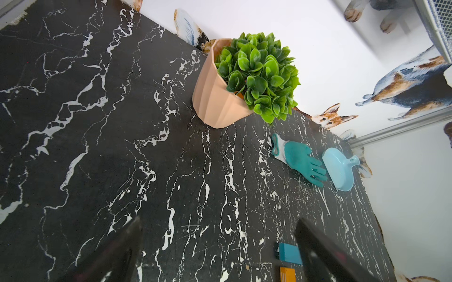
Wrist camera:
The distance separating the teal bar near (x=289, y=253) from the fingertips is 31.4 centimeters.
